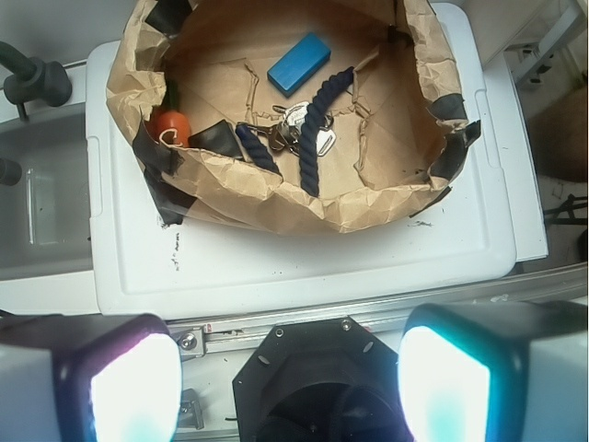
### Is there a blue block in this image? (Y/N)
Y.

